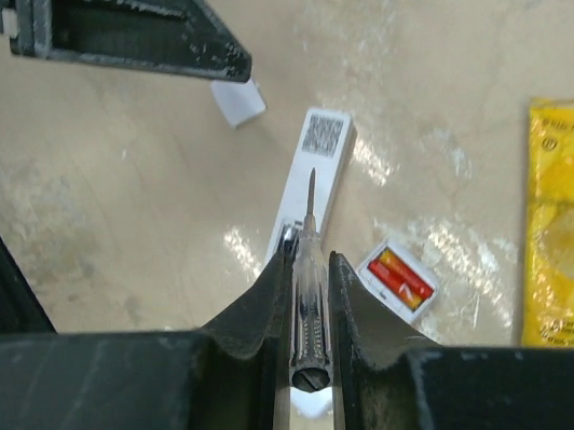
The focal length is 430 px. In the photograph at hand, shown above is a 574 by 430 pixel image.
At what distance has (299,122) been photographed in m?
0.344

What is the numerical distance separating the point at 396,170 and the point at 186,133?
7.16 inches

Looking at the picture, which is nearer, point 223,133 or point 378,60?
point 378,60

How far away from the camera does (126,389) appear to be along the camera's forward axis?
32 mm

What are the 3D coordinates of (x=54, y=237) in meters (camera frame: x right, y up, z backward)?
(-0.209, -0.020, -0.394)

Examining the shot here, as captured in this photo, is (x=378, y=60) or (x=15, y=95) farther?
(x=15, y=95)

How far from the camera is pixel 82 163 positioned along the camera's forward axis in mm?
397

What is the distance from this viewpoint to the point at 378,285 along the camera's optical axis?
297 millimetres

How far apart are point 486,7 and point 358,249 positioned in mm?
212

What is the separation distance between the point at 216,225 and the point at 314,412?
16.0 cm

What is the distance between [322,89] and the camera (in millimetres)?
342

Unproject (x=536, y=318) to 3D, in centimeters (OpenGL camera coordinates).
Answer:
(16.0, -6.6, -26.0)

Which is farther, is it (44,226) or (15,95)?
(15,95)

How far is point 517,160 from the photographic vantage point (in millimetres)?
294

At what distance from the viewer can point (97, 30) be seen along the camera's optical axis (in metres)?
0.167

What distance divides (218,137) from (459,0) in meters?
0.223

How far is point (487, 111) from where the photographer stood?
0.997 feet

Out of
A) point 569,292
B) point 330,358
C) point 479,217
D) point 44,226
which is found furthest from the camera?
point 44,226

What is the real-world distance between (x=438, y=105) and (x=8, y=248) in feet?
1.314

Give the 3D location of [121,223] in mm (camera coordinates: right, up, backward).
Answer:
(-143, -7, -377)

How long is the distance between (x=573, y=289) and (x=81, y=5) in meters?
0.303

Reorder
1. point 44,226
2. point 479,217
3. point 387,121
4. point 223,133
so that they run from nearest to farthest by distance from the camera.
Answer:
point 479,217 → point 387,121 → point 223,133 → point 44,226

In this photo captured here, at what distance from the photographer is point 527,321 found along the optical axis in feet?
0.864
